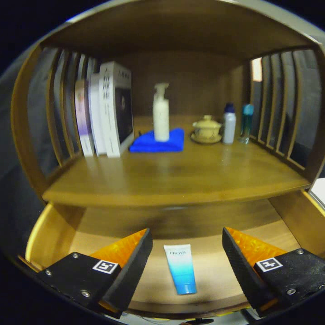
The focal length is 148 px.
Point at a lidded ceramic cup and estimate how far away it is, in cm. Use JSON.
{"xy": [207, 129], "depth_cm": 37.2}
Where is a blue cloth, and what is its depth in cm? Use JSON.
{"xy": [157, 147], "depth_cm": 35.2}
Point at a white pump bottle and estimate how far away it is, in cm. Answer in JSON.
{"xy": [160, 112], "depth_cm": 34.9}
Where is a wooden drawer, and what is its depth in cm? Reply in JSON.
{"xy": [298, 221], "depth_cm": 22.0}
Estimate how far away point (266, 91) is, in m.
0.33
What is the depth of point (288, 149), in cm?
29.3
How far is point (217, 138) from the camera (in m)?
0.40
